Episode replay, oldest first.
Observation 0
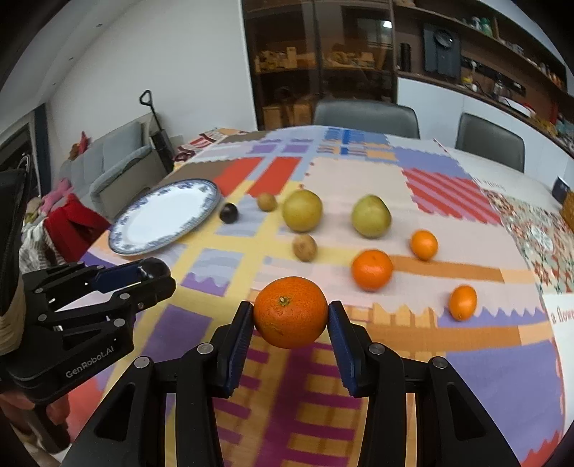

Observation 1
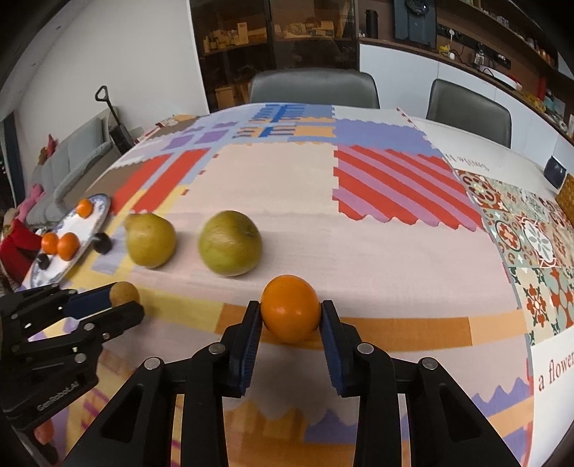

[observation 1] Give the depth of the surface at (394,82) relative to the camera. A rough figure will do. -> 72 centimeters.
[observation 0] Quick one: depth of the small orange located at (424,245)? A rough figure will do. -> 21 centimeters.
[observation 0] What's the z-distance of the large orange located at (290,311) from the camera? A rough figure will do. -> 10 centimeters.
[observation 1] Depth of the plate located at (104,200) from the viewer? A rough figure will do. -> 27 centimeters.
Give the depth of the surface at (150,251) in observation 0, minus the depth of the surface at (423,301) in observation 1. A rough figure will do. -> 13 centimeters.
